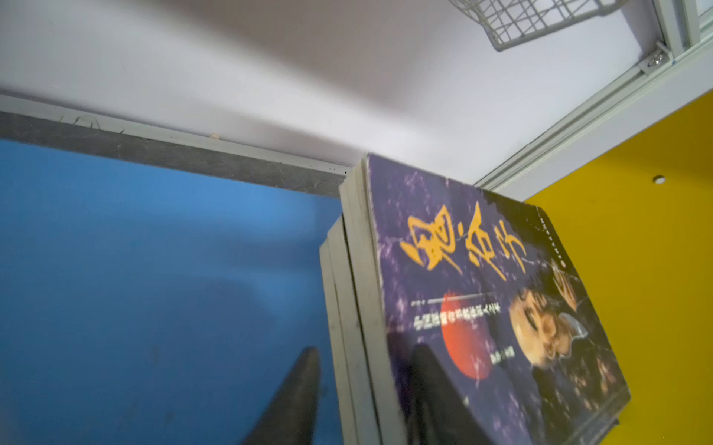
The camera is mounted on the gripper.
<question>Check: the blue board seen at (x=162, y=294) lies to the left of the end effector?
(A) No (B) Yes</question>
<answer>(B) Yes</answer>
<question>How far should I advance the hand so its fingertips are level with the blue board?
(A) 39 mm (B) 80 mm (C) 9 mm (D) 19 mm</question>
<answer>(D) 19 mm</answer>
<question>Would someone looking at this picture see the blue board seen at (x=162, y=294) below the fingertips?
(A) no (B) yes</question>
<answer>(A) no</answer>
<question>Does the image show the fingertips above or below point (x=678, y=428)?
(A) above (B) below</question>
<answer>(A) above</answer>
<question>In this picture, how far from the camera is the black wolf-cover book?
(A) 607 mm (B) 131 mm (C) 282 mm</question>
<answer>(B) 131 mm</answer>
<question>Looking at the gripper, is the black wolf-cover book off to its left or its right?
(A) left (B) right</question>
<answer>(B) right</answer>
